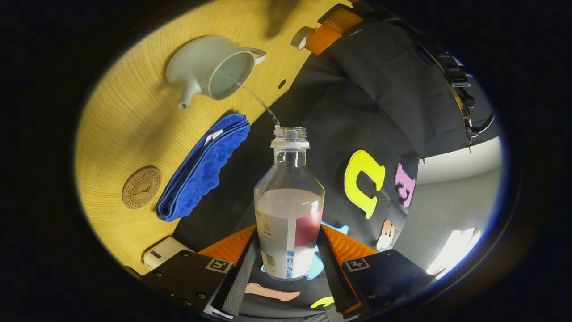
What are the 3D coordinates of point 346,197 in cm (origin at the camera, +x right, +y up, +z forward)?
(27.1, -16.9, 59.4)

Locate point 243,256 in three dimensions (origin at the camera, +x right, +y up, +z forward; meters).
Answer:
(-0.030, -0.073, 0.077)

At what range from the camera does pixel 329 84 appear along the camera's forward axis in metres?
0.651

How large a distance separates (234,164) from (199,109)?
13.23 inches

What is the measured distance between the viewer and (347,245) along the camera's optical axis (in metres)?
0.086

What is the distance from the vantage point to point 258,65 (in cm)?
24.3

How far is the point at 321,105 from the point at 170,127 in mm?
687

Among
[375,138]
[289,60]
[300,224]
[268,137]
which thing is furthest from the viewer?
[375,138]

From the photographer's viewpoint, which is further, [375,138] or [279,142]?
[375,138]

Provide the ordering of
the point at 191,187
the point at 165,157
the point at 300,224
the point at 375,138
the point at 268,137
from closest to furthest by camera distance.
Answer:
the point at 300,224, the point at 165,157, the point at 191,187, the point at 268,137, the point at 375,138

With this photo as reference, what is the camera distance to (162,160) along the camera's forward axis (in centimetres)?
16.5

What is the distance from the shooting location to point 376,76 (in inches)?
18.85

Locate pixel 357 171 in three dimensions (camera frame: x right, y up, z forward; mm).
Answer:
(344, -43, 627)

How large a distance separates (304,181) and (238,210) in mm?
437

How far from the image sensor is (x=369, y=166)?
0.655 metres

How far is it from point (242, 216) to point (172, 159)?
346 millimetres

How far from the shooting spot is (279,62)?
0.316m

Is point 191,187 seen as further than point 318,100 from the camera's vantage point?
No

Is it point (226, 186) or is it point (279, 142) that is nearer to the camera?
point (279, 142)

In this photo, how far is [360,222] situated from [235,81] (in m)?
0.766

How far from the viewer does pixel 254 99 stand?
377mm

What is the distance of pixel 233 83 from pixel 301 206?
147 millimetres

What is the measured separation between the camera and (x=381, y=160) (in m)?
0.720
